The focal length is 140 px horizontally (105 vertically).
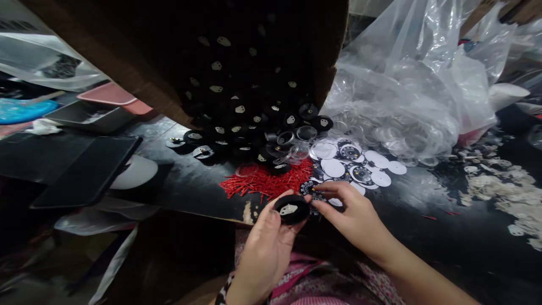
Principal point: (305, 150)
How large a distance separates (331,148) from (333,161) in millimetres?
42

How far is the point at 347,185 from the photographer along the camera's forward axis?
0.688ft

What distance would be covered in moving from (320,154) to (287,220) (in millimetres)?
184

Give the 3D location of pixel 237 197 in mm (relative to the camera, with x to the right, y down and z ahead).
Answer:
(-134, 122, 269)

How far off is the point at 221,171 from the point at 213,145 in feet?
0.284

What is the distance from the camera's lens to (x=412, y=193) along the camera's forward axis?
294 mm

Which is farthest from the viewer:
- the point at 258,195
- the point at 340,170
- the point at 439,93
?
the point at 439,93

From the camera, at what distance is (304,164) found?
31.0 cm

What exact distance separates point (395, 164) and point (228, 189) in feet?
1.264

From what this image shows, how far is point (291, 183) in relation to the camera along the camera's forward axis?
274 millimetres

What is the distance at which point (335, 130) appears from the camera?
35.3cm

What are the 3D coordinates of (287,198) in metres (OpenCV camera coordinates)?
(-0.026, 0.087, 0.189)

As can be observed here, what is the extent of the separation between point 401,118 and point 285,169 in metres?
0.336

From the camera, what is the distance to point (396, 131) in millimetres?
342

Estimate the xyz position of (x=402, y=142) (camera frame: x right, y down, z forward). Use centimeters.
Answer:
(24.3, -3.1, 34.1)

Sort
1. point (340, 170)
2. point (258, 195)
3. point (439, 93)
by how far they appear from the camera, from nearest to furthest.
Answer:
point (258, 195) → point (340, 170) → point (439, 93)

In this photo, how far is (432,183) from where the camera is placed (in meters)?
0.310

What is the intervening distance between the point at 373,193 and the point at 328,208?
14.6 cm

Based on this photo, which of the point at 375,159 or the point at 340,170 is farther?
the point at 375,159

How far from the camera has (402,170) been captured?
326 mm

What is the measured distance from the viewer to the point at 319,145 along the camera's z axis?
1.073ft

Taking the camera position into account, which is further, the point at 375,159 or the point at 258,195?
the point at 375,159
